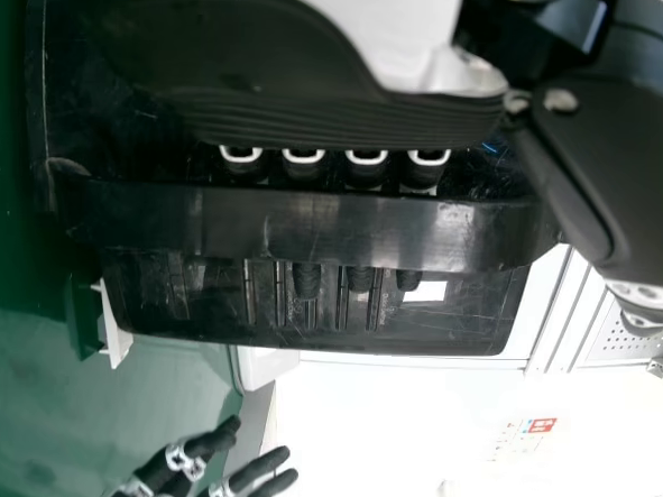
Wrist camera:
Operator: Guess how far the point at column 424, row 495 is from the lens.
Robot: about 96.3 cm
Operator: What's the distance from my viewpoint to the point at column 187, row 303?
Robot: about 22.4 cm
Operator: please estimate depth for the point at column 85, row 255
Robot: about 23.3 cm
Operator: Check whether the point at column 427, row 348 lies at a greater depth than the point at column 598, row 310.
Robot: no
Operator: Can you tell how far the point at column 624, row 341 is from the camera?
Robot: about 66.8 cm
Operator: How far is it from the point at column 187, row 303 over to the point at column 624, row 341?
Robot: about 76.2 cm
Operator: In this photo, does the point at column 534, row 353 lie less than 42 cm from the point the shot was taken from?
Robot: no
